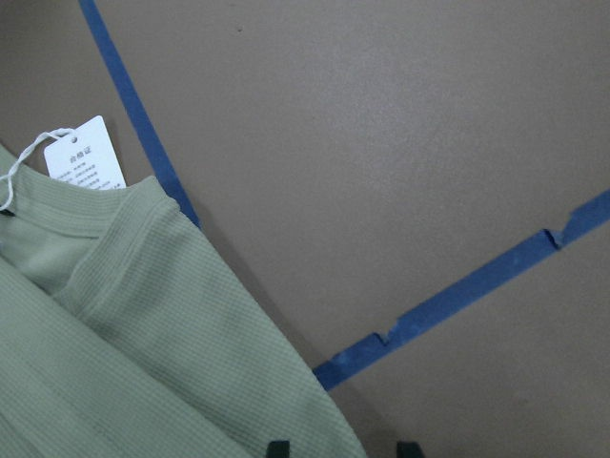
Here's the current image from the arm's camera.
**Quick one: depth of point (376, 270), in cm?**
18.1 centimetres

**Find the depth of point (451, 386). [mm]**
160 millimetres

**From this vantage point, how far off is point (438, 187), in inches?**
7.4 inches

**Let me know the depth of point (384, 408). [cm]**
16.3 centimetres

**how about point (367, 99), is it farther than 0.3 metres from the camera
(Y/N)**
N

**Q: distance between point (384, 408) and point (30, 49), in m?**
0.309 metres

